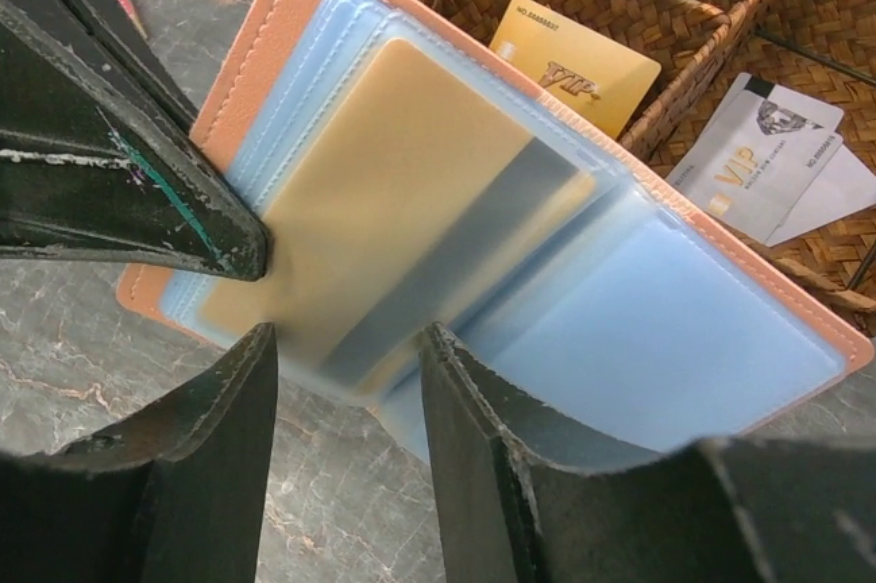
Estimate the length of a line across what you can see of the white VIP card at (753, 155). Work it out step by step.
Real size ≈ 5.5 cm
Opposite edges: (710, 123), (802, 192)
Size in pixels = √((802 - 710)² + (192 - 123)²) = 115 px
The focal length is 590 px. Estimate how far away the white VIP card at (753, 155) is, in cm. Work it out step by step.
Depth = focal length × real size / size in pixels = 590 × 5.5 / 115 = 28.2 cm
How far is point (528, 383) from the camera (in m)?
0.13
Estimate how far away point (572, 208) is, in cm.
11.8
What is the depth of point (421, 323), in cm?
13.9
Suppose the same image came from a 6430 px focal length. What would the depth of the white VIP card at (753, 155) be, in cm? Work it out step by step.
Depth = focal length × real size / size in pixels = 6430 × 5.5 / 115 = 307.5 cm
